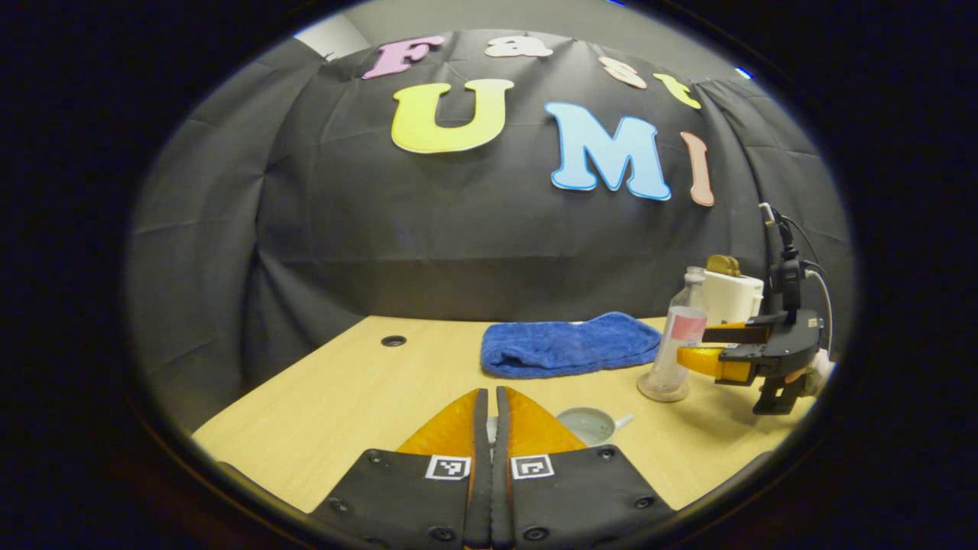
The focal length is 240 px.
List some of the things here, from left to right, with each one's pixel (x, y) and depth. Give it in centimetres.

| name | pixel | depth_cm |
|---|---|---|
| yellow letter U | [415, 129] | 51.0 |
| blue letter M | [580, 132] | 52.5 |
| white container | [594, 427] | 18.2 |
| blue towel | [615, 340] | 41.5 |
| clear glass bottle | [686, 319] | 24.7 |

